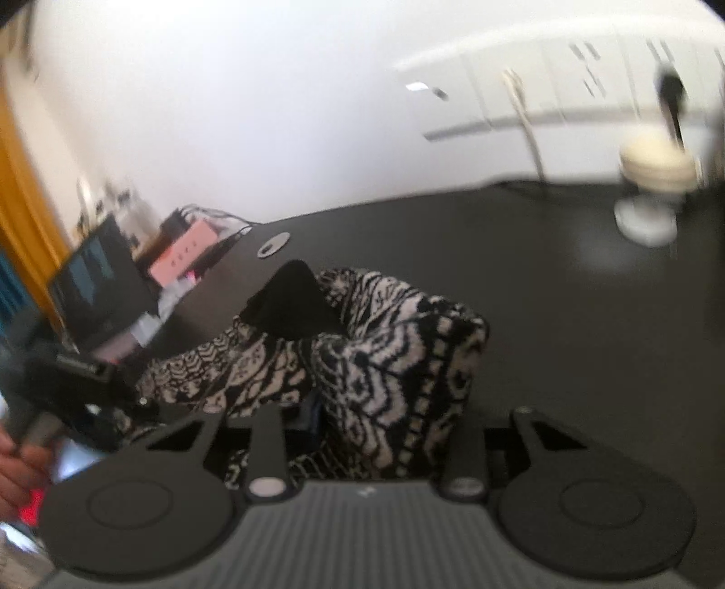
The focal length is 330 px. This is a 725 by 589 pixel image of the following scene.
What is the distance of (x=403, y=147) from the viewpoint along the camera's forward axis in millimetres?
362

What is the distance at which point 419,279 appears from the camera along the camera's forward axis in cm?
25.4

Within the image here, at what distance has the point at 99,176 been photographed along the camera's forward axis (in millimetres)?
836

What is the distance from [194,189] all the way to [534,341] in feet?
2.426

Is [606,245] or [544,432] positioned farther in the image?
[606,245]

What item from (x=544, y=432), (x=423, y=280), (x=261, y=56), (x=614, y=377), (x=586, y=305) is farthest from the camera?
(x=261, y=56)

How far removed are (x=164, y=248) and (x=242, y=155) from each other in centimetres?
31.8

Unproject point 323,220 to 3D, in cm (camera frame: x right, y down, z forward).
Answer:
(-6.2, -11.7, 44.4)

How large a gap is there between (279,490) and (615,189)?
32.0cm

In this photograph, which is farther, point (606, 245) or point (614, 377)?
point (606, 245)

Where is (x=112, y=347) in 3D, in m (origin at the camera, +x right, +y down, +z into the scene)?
(-0.556, 0.087, 0.569)

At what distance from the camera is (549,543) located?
0.035 metres

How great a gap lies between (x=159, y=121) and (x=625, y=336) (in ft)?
2.723

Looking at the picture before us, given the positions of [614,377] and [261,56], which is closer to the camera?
[614,377]

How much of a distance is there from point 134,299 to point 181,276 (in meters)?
0.115

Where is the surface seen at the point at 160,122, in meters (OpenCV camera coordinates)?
(-0.453, -0.400, 0.544)

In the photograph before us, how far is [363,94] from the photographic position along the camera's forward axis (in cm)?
33.4

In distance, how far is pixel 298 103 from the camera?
0.383 metres

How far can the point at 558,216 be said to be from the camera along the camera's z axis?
236 millimetres

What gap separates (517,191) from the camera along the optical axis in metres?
0.291

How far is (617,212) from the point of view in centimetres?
20.3

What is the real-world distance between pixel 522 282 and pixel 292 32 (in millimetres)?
391

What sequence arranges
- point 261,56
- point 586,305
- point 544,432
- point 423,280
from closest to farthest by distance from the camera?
point 544,432
point 586,305
point 423,280
point 261,56
